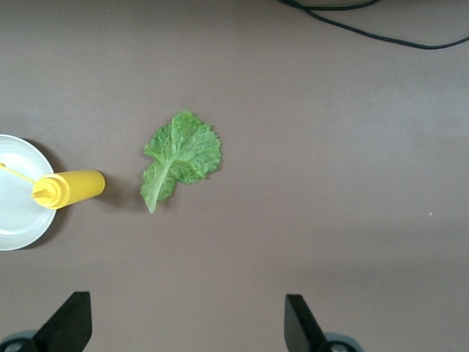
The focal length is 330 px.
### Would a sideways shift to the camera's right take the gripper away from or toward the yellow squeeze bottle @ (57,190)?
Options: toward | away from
away from

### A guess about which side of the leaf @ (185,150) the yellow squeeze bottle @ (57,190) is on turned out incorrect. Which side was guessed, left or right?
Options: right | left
right

